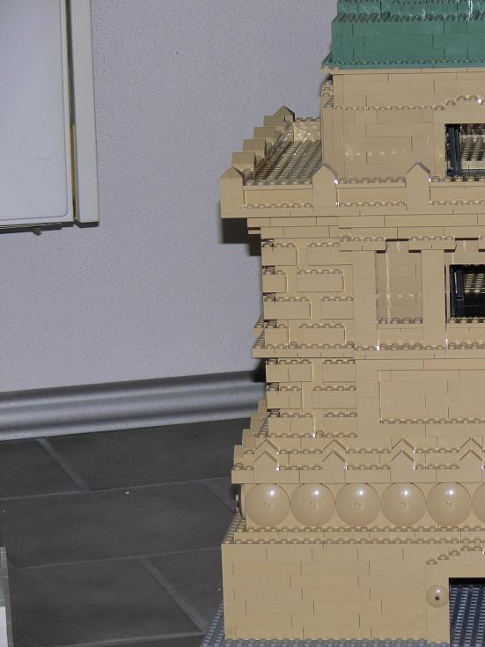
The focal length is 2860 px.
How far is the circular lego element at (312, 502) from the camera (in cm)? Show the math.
Edge pixels: (291, 505), (334, 505)
Actual span ≈ 3.0 cm
Span in pixels = 334 − 291 = 43 px
Distance = focal length × actual span / span in pixels = 2860 × 3.0 / 43 = 199.5 cm
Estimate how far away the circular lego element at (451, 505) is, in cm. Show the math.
Edge pixels: (427, 504), (471, 504)
Actual span ≈ 3.1 cm
Span in pixels = 471 − 427 = 44 px
Distance = focal length × actual span / span in pixels = 2860 × 3.1 / 44 = 201.5 cm
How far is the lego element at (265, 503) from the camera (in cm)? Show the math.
Edge pixels: (240, 505), (290, 505)
Actual span ≈ 3.5 cm
Span in pixels = 290 − 240 = 50 px
Distance = focal length × actual span / span in pixels = 2860 × 3.5 / 50 = 200.2 cm
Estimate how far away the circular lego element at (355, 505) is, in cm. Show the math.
Edge pixels: (335, 505), (379, 505)
Actual span ≈ 3.1 cm
Span in pixels = 379 − 335 = 44 px
Distance = focal length × actual span / span in pixels = 2860 × 3.1 / 44 = 201.5 cm
